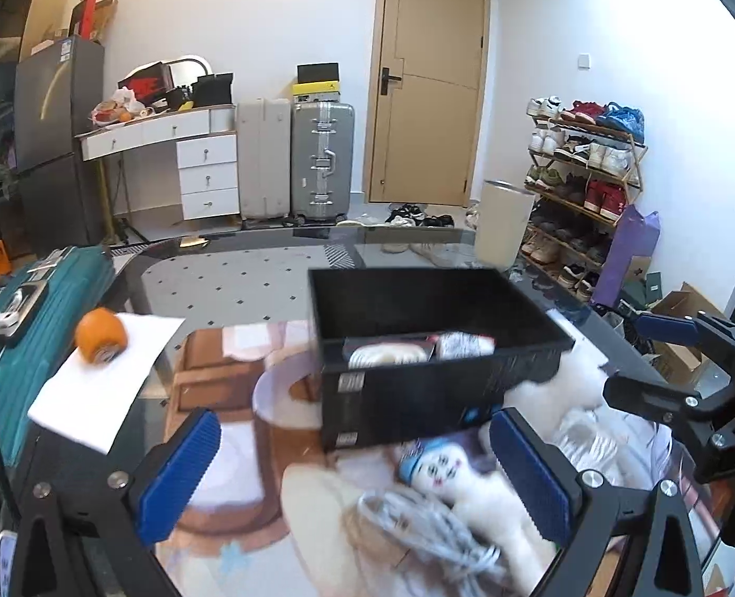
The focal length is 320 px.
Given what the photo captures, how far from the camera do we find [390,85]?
195.5cm

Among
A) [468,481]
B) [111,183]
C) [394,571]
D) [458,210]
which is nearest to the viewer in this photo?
[394,571]

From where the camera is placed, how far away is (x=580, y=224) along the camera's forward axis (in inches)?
56.60

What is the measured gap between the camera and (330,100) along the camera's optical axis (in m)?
1.626

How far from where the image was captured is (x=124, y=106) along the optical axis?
1202 millimetres

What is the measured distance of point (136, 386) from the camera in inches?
8.41

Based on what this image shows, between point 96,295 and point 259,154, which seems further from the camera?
point 259,154

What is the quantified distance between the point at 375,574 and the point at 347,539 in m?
0.027

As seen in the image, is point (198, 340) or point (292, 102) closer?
point (198, 340)

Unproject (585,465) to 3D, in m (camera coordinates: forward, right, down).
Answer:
(0.150, 0.141, 0.104)

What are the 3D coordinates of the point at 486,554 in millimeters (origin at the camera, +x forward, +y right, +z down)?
(113, 61, 125)

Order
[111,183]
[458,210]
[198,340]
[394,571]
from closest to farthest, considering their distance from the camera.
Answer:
[394,571], [198,340], [111,183], [458,210]

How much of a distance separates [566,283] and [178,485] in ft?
5.806

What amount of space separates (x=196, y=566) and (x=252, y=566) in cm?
3.3

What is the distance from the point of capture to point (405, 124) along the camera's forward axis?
2156mm

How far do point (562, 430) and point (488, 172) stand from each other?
2611mm

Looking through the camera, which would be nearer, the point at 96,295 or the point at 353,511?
the point at 353,511

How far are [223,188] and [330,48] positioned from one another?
4.006ft

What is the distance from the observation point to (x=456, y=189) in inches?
100.92

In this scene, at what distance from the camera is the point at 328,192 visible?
1.787 m

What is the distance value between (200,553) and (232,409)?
0.112m

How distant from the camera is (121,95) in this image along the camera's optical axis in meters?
1.174

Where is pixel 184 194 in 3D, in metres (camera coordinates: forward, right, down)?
(1.564, -1.042, -0.616)
